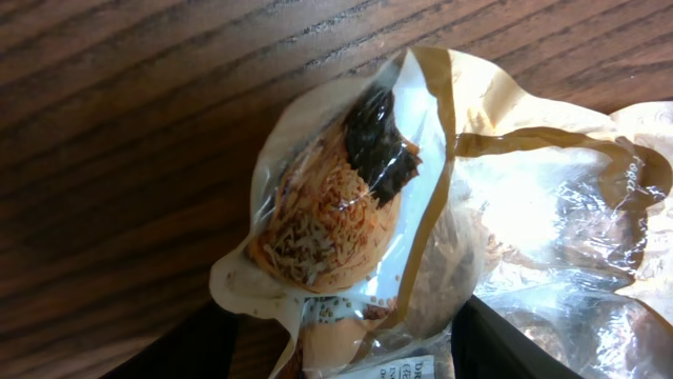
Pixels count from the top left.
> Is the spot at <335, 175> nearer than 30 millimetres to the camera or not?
no
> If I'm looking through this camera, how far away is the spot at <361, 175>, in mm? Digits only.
72
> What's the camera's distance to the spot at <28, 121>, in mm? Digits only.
74
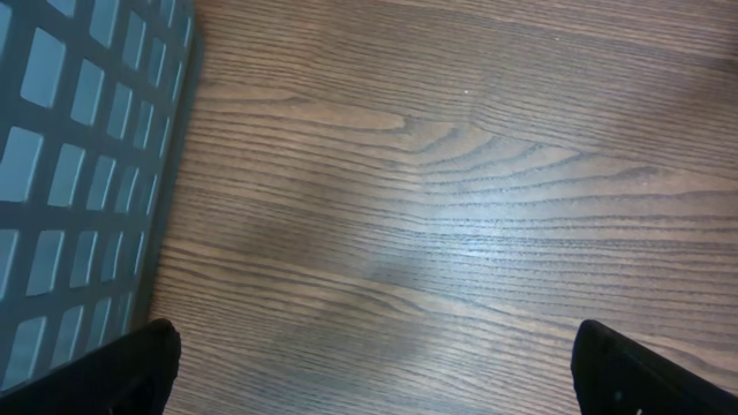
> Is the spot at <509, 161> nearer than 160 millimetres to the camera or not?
no
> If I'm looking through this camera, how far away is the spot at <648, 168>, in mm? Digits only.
275
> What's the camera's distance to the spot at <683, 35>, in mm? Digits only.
285
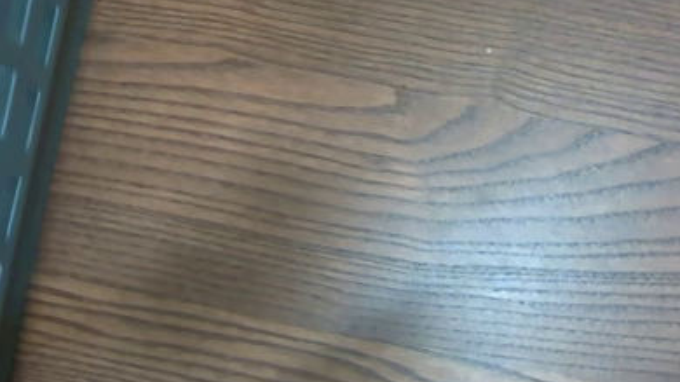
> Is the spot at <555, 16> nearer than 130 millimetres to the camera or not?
no
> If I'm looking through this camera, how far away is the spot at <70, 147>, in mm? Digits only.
283
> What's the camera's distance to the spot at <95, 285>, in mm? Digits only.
272
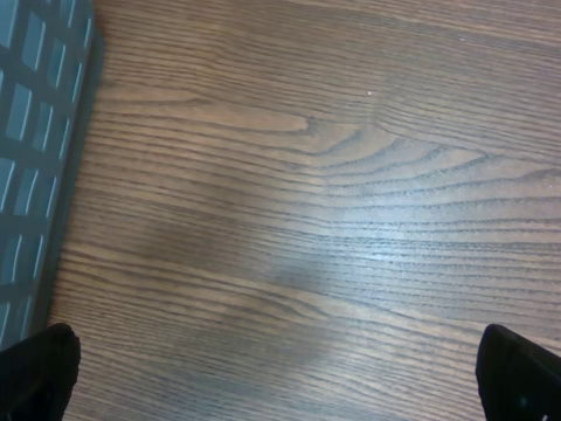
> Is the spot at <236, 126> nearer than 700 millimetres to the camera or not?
yes
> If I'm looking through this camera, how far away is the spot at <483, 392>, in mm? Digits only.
85
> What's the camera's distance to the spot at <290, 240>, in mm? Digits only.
272
